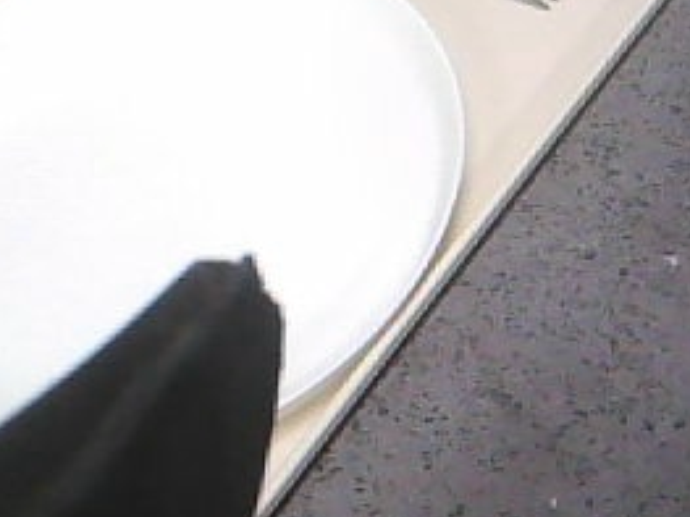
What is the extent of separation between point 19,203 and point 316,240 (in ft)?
0.299

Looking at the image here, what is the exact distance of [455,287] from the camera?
1.174ft

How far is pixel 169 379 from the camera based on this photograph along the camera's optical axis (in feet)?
0.322

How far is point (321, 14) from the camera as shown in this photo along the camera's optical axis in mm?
406

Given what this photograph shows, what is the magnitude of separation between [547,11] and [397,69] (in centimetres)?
5.7

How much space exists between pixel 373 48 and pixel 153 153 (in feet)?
0.240

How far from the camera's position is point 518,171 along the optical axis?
0.365 m

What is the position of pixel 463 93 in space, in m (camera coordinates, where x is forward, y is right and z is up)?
(0.392, 0.036, 0.050)

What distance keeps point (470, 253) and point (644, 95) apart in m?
0.075

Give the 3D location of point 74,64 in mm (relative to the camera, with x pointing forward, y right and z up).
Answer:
(420, -86, 62)

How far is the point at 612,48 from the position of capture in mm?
384

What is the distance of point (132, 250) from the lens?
37.8 cm

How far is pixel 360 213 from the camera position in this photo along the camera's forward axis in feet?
1.213

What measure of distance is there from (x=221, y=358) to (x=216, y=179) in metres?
0.280

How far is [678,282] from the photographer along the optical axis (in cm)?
34.6

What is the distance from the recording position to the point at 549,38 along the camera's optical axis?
398 millimetres

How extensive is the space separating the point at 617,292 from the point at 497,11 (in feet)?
0.363

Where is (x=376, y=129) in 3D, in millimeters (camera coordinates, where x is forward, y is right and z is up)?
(383, 9, 38)
